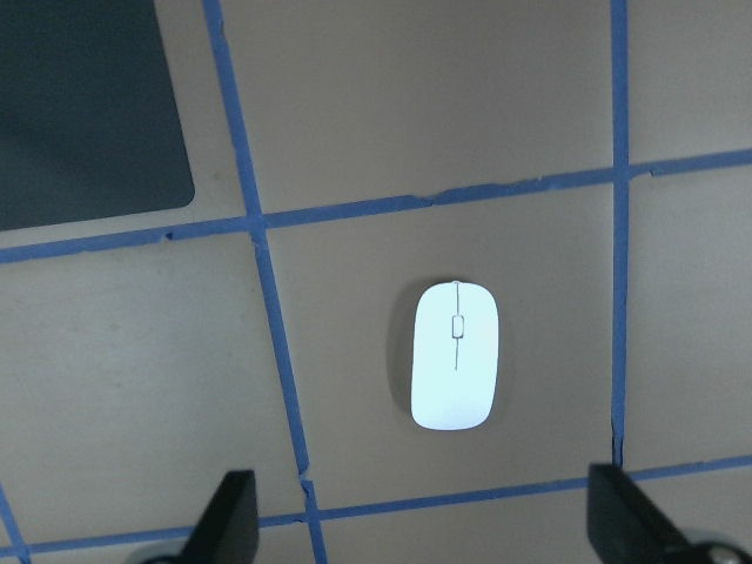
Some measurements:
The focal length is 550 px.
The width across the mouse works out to 5.9 centimeters.
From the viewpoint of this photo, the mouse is 38.3 centimeters away.
